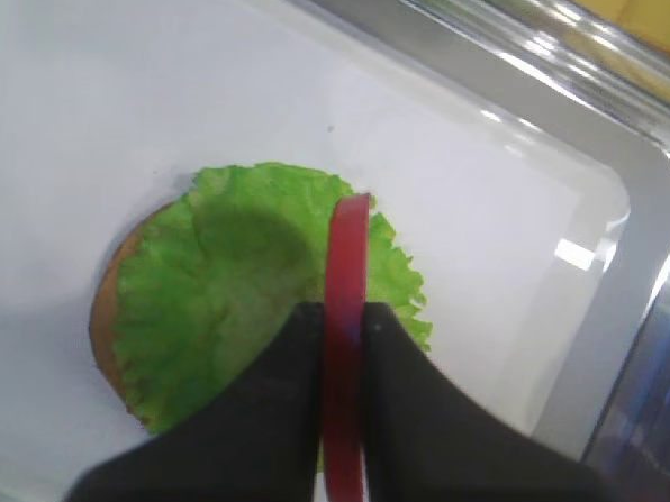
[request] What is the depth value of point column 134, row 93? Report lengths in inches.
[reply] Roughly 8.4 in.
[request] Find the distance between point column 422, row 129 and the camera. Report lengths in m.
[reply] Roughly 0.232 m.
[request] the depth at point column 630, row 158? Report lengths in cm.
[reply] Roughly 23.7 cm.
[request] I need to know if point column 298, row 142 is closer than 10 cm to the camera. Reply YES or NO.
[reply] NO.
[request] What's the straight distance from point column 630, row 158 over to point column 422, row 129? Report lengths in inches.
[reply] Roughly 3.6 in.
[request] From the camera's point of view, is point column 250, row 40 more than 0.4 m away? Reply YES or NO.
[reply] NO.
